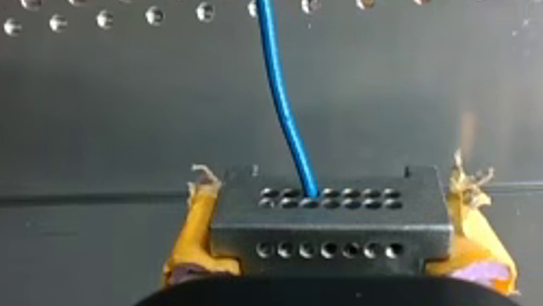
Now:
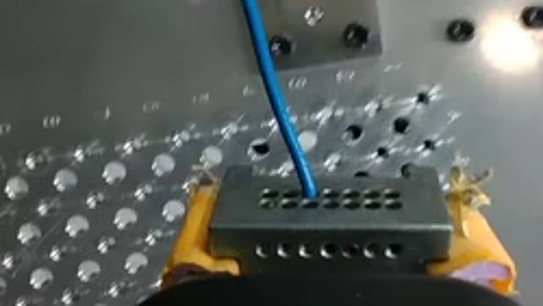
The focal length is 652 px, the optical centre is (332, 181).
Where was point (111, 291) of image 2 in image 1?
out of view
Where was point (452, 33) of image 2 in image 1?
out of view
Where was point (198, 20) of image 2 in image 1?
out of view
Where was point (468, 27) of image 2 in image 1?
out of view
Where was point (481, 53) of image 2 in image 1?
out of view
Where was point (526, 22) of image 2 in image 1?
out of view
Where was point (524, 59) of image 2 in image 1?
out of view
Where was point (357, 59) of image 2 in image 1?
out of view
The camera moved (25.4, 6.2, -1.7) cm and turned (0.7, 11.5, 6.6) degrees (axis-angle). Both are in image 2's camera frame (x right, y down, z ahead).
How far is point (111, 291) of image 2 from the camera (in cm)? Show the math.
Match in image 1: out of view, so can't triangulate
Depth by eye ≈ 30.1 cm
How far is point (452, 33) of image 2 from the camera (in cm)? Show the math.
Match in image 1: out of view, so can't triangulate
Depth by eye ≈ 28.3 cm
